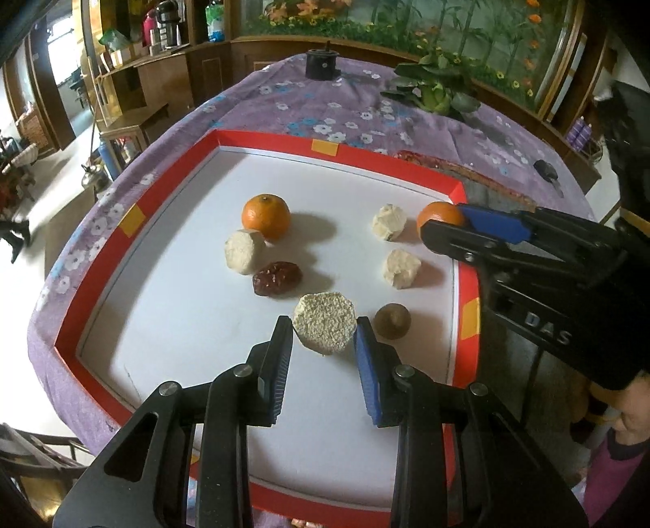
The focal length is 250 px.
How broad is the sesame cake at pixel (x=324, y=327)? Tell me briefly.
To fit around the sesame cake at pixel (x=324, y=327), the fingers should spread 0.029 m.

